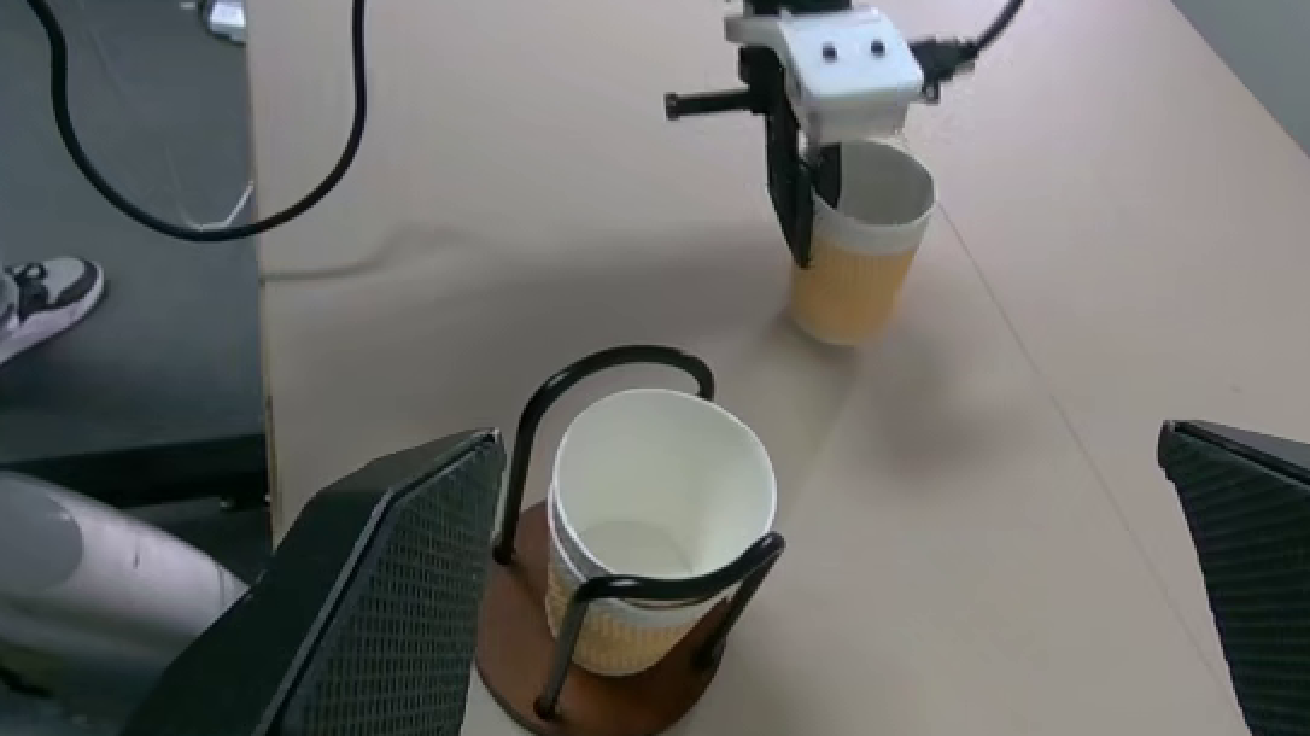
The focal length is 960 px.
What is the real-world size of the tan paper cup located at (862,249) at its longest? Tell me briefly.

Taking its longest dimension, the tan paper cup located at (862,249) measures about 103 millimetres.

